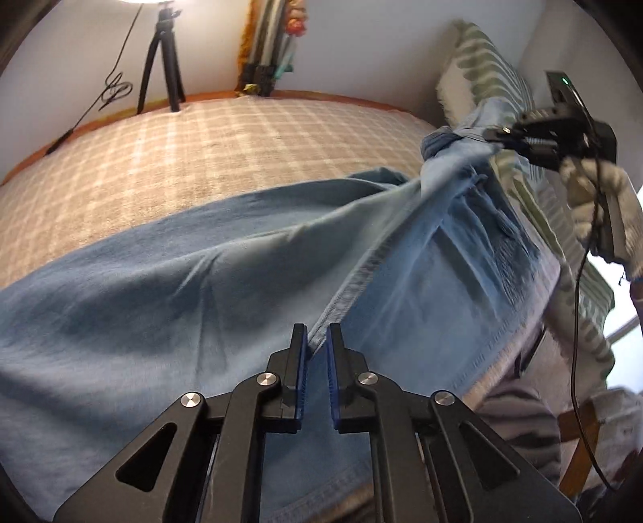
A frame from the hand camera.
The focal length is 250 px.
Tell me the distance from the camera to the checked bedspread at (193, 153). Roughly is fine.
Answer:
roughly 24 centimeters
How far into the scene is point (214, 108), counting from the camera? Roughly is fine.
Answer:
roughly 32 centimeters
